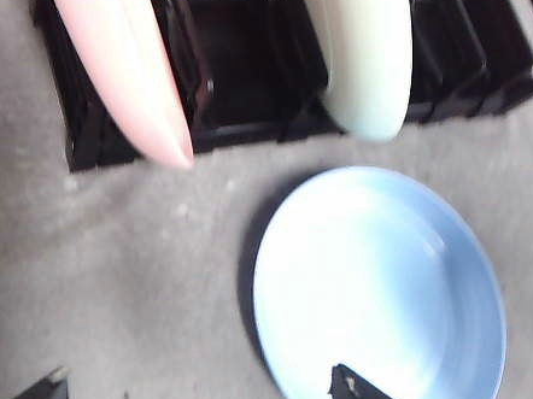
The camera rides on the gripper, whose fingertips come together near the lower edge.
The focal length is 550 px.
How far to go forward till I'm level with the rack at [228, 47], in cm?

33.3cm

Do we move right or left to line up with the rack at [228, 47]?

right

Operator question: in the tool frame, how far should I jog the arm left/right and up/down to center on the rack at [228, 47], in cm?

1.9cm right, then 7.1cm up

